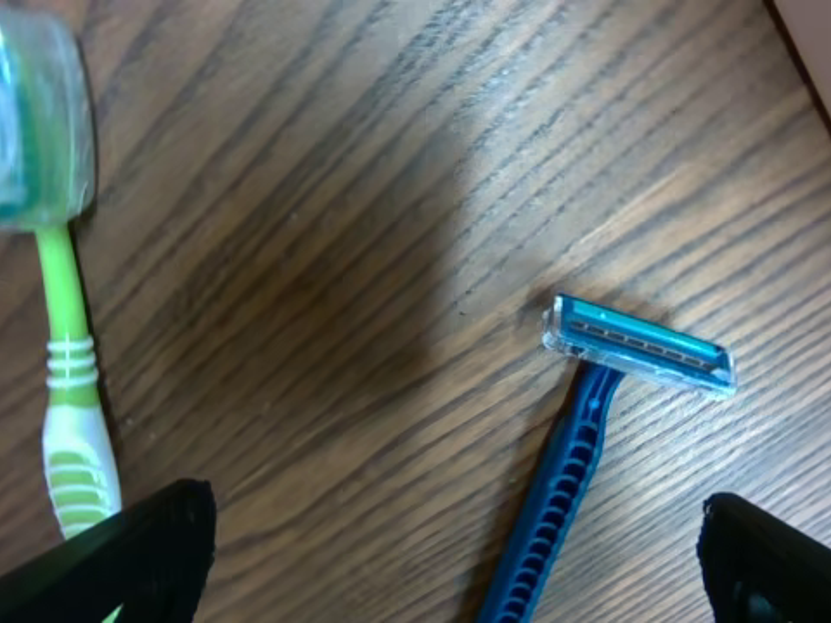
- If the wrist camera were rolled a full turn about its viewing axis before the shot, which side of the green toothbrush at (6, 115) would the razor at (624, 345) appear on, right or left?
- right
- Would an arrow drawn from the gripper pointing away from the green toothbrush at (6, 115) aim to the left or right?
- right
